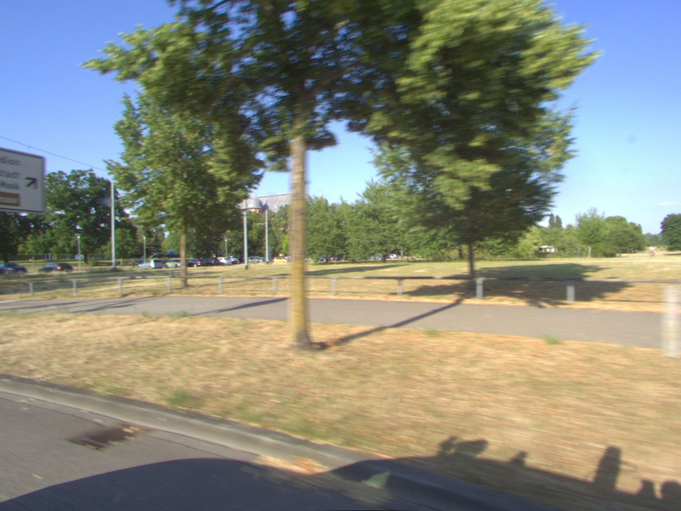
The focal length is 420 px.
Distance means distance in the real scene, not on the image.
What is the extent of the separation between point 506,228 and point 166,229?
14.5m

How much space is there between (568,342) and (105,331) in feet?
28.8

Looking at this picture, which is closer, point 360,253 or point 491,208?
point 491,208

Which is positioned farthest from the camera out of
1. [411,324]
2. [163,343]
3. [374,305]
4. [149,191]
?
[149,191]

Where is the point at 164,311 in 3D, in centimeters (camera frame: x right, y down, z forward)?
(-472, 146, 1151)

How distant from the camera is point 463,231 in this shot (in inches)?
475

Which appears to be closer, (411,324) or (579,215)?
(411,324)

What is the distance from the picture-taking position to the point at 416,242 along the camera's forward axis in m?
40.8

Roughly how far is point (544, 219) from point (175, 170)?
13.3 meters

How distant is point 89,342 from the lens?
764 centimetres

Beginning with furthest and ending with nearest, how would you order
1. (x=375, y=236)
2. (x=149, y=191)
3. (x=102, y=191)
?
(x=102, y=191) > (x=375, y=236) > (x=149, y=191)

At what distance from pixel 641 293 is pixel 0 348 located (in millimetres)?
14630

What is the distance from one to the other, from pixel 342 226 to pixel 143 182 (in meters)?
36.2

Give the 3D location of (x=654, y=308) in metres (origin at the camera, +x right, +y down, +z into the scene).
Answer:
(7.09, 1.14, 9.00)

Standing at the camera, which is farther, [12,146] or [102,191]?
[102,191]

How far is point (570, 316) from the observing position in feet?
28.7

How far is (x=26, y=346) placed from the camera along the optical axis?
7239 millimetres

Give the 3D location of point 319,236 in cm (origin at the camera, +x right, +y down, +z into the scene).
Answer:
(-249, -227, 5104)

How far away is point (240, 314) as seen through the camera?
10631 millimetres

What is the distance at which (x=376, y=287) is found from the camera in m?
15.8

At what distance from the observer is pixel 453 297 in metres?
12.3

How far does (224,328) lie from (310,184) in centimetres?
389

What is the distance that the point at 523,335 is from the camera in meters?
7.11
